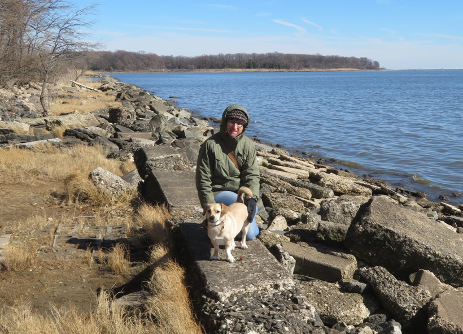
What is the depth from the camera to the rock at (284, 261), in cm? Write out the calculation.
Edges: (271, 246), (294, 270)
Physical span across the line of sight ≈ 36.4 cm
Span in pixels = √((294 − 271)² + (270 − 246)²) = 33 px
Focal length ≈ 450 px
Distance = focal length × physical span / span in pixels = 450 × 36.4 / 33 = 496.4 cm
